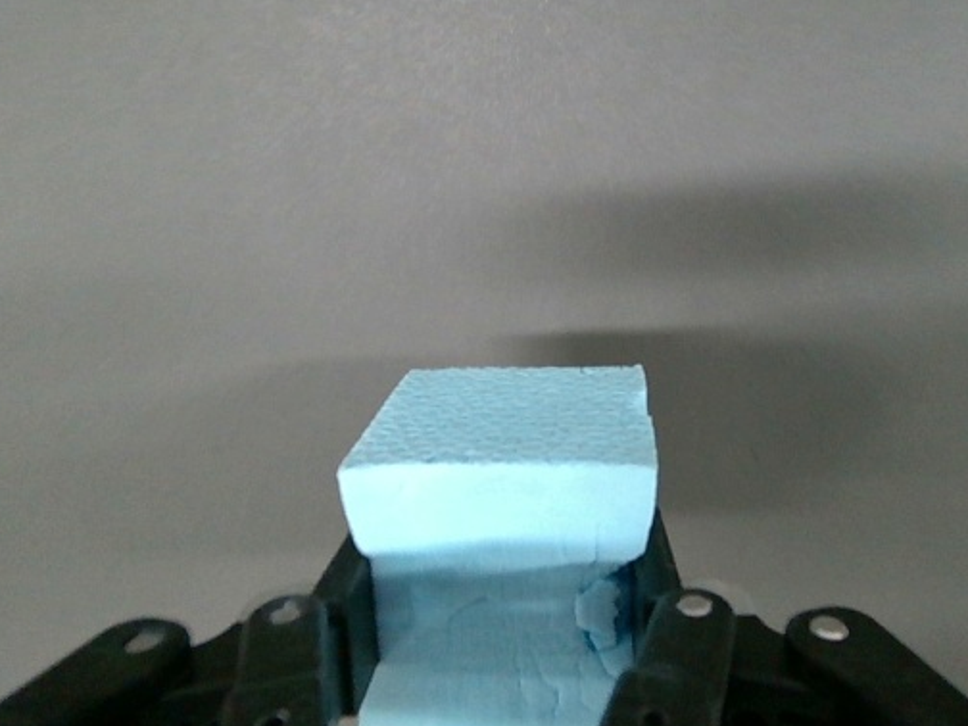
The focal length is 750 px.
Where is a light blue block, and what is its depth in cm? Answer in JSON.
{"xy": [500, 484], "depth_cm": 12.6}
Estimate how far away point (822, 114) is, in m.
0.240
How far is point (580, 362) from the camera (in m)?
0.264
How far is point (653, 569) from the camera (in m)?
0.131
